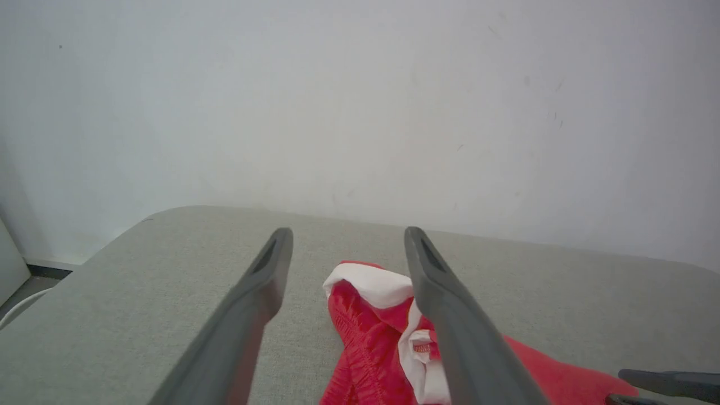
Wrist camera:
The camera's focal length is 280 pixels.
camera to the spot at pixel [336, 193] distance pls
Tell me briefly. 59.8 centimetres or so.
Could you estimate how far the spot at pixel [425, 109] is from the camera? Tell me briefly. I'd estimate 51.3 centimetres.
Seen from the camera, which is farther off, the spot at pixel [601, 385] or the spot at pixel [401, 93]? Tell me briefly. Looks like the spot at pixel [401, 93].
